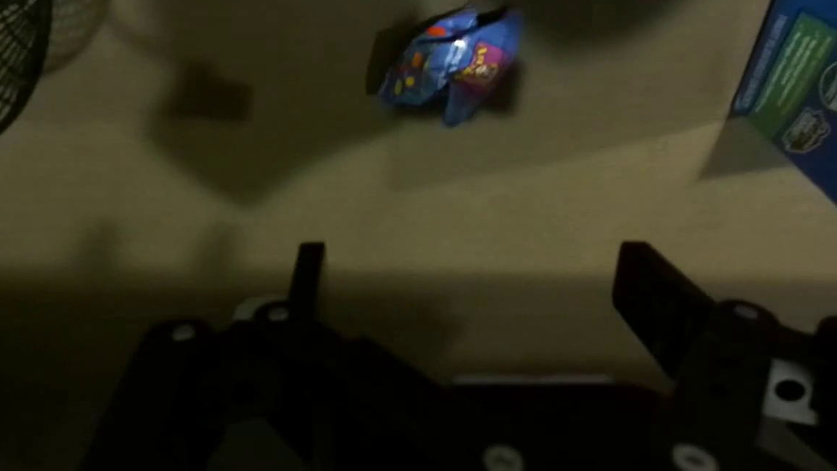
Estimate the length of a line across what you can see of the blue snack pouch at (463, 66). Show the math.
Physical size ≈ 4.6 cm
Endpoints: (420, 33), (493, 89)
Size in the image = √((493 − 420)² + (89 − 33)²) = 92 px
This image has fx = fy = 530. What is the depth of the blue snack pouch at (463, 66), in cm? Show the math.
Depth = focal length × physical size ÷ size in the image = 530 × 4.6 ÷ 92 = 26.5 cm
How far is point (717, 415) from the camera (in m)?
0.078
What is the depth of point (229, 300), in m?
0.407
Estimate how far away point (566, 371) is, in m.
0.494
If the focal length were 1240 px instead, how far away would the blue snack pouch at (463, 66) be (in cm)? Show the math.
Depth = focal length × physical size ÷ size in the image = 1240 × 4.6 ÷ 92 = 62.0 cm
